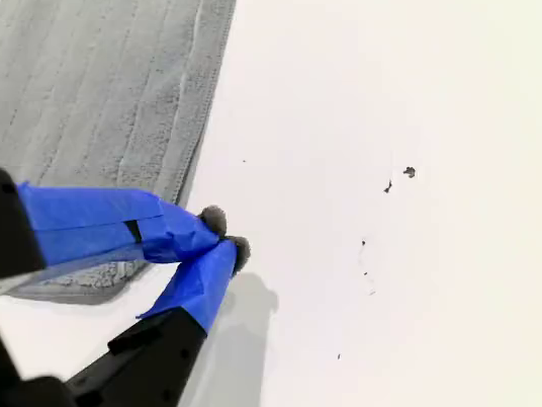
The photo places the spot at pixel column 388, row 347 at a depth of 141 millimeters.
The photo places the spot at pixel column 487, row 61 at a depth of 154 millimeters.
The photo places the spot at pixel column 428, row 83 at a depth of 161 millimeters.
The photo places the spot at pixel column 398, row 254 at a depth of 148 millimeters.
The photo places the spot at pixel column 252, row 127 at a depth of 192 millimeters.
